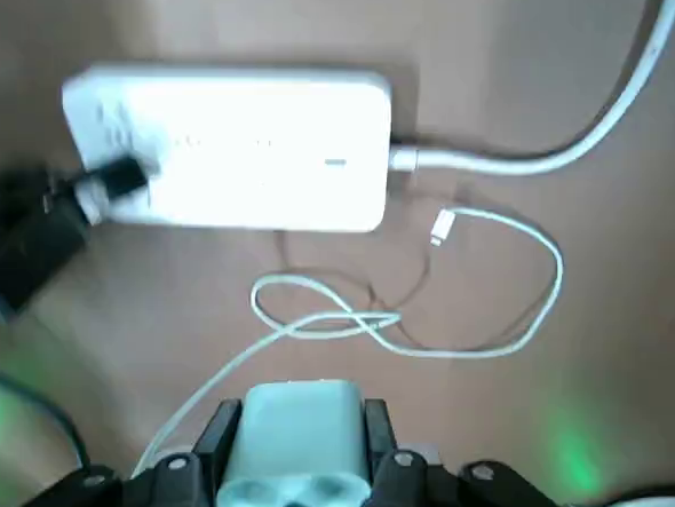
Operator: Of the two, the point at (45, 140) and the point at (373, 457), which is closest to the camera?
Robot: point at (373, 457)
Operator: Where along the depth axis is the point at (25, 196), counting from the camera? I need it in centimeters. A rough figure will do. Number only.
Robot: 22
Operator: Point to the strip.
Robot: (230, 147)
